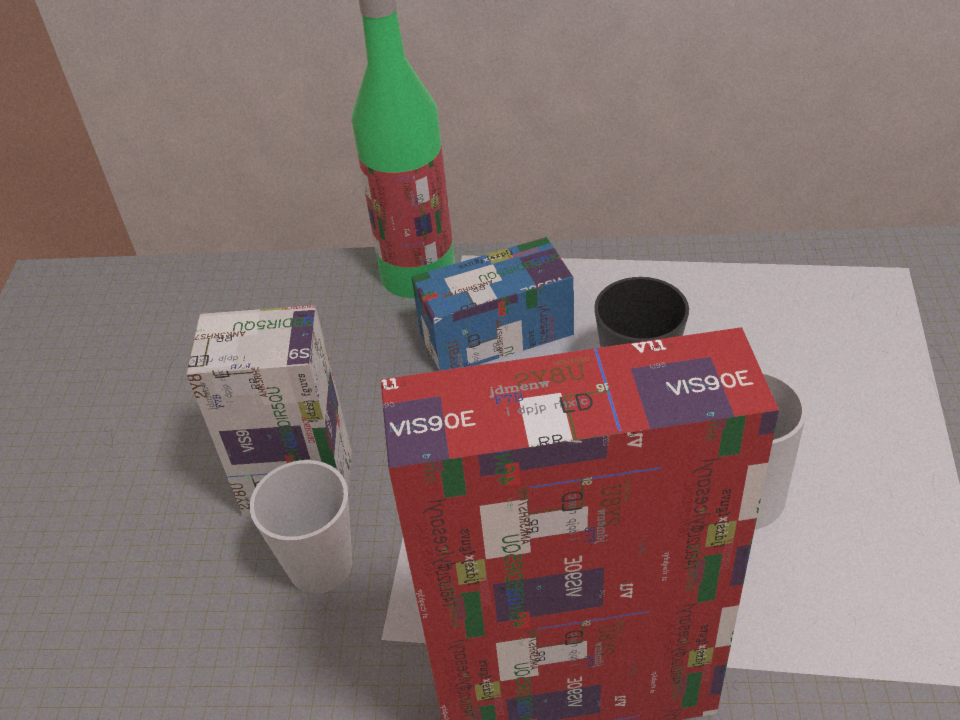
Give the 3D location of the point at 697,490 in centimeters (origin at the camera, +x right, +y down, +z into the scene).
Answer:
(10.9, 6.5, 52.3)

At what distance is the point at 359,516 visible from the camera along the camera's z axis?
0.848 m

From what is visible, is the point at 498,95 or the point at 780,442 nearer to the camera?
the point at 780,442

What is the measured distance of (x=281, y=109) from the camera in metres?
1.286

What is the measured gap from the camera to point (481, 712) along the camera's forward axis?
66.4 cm

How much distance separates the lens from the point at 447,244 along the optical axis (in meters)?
1.004

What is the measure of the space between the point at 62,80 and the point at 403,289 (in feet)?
6.376

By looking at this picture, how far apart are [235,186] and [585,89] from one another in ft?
1.550

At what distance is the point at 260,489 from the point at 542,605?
0.891ft

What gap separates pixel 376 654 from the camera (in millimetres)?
761

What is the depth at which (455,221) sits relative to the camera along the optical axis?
1404 mm

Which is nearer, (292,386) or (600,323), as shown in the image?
(292,386)

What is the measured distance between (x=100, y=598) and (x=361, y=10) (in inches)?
19.97

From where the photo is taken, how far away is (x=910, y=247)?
1.026m

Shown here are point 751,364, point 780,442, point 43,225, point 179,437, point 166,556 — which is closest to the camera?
point 751,364

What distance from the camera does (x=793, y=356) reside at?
3.070 ft

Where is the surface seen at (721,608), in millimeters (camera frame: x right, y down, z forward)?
(141, 145, 610)
